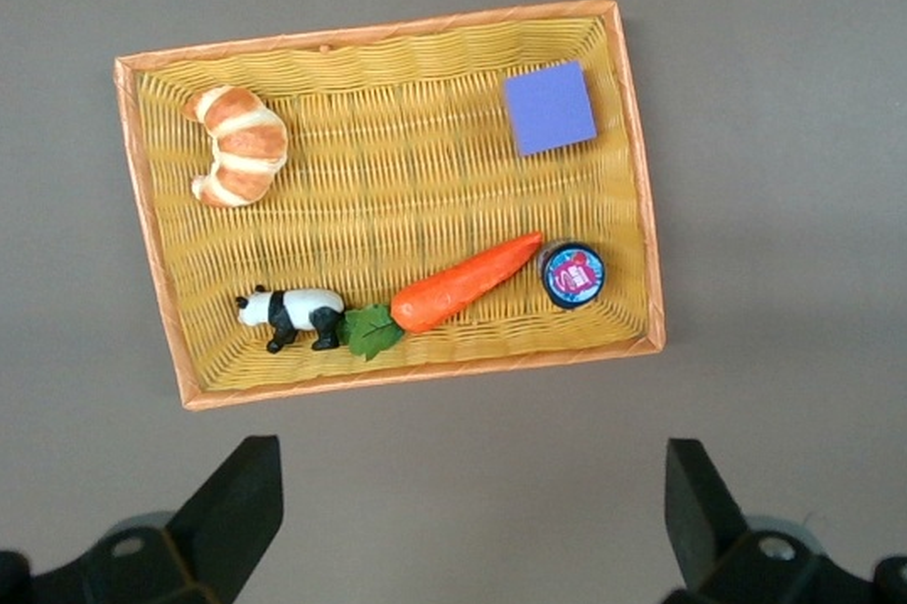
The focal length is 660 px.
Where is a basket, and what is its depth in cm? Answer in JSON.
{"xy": [405, 179], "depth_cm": 56.9}
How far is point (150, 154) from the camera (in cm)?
51.7
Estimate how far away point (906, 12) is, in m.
0.574
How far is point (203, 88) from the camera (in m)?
0.537
